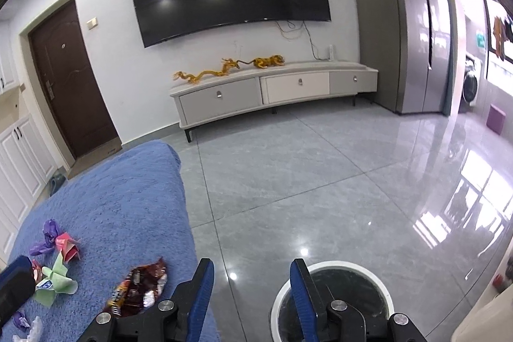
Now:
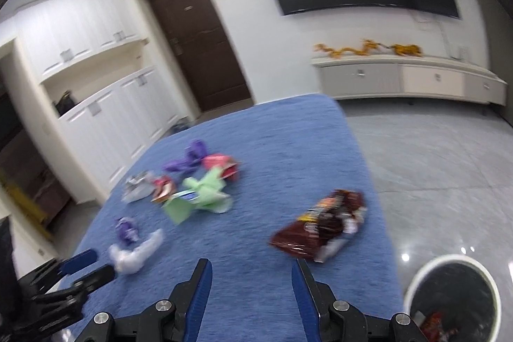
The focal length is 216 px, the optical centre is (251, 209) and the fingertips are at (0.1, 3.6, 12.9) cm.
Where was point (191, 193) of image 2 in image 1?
[48, 281]
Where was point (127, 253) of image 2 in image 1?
out of view
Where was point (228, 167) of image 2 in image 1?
[70, 249]
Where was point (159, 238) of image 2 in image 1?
[39, 324]
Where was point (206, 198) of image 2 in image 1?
[58, 284]
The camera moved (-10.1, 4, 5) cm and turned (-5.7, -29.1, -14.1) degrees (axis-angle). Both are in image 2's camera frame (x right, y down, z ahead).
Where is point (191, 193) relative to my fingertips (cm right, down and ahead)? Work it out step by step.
In image 1: (48, 281)
Lens distortion: too large to triangulate
Estimated depth ≈ 27.5 cm
Right of the camera ≈ -7.9 cm
Down from the camera ≈ -2.1 cm
Offset = (right, down, depth) - fingertips = (-7.9, -2.1, 27.5) - (0.1, 3.6, 12.9) = (-8.0, -5.7, 14.6) cm
Between the fingers? no
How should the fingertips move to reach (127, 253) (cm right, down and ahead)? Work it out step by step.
In image 1: out of view, so can't triangulate
Estimated depth ≈ 24.6 cm
Right of the camera ≈ -16.4 cm
Down from the camera ≈ 5.9 cm
Offset = (right, down, depth) - fingertips = (-16.4, 5.9, 24.6) - (0.1, 3.6, 12.9) = (-16.5, 2.3, 11.7) cm
Between the fingers? no
